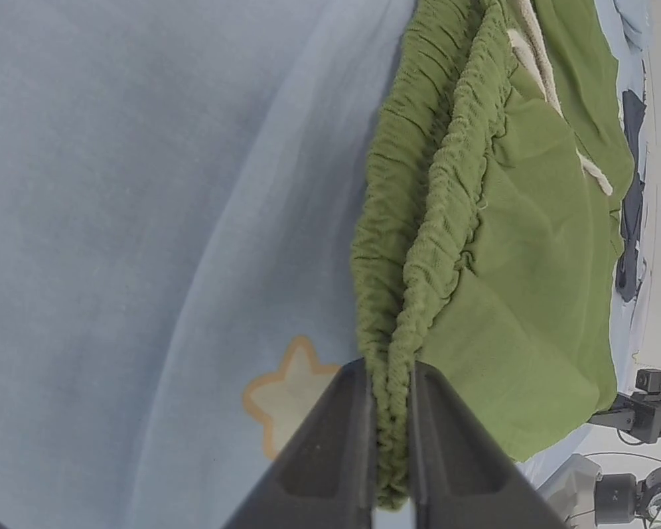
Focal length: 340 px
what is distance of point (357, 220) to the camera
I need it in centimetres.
10.7 cm
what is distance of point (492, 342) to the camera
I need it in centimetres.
11.9 cm
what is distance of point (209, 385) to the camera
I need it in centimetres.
8.6 cm
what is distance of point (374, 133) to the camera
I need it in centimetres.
10.4 cm
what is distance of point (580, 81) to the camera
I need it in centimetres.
15.9 cm
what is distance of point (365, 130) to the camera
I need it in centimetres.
10.2 cm
